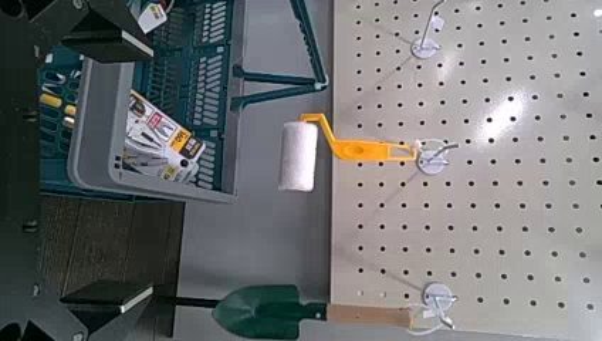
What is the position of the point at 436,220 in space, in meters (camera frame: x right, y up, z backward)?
(0.175, -0.063, -0.400)

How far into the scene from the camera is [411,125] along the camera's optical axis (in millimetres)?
432

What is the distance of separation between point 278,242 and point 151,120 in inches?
9.96

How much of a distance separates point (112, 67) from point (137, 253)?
31.7 centimetres

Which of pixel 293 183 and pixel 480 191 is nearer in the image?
pixel 293 183

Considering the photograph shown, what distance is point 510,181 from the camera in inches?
15.39

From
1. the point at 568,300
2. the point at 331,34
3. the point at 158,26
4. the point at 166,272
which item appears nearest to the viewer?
the point at 568,300

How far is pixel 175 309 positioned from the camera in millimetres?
493

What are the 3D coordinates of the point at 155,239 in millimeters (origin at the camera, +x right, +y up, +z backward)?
(-223, -102, -465)

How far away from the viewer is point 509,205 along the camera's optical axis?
0.39 metres

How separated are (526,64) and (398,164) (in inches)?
8.66

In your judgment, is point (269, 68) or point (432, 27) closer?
point (432, 27)

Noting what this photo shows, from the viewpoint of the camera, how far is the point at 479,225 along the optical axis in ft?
1.27

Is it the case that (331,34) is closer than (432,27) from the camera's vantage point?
No

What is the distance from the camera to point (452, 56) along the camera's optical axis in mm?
440

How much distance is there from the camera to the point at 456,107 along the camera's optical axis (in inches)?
16.69

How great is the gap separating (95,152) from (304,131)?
0.22 m

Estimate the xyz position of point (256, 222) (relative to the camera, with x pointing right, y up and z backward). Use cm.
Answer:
(-7.4, -8.0, -49.2)

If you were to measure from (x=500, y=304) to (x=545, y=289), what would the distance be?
5.4cm

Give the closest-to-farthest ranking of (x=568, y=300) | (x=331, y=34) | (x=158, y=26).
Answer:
(x=568, y=300), (x=158, y=26), (x=331, y=34)

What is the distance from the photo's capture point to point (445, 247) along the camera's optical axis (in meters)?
0.39

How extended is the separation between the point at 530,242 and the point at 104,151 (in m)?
0.45

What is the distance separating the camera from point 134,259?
16.74 inches
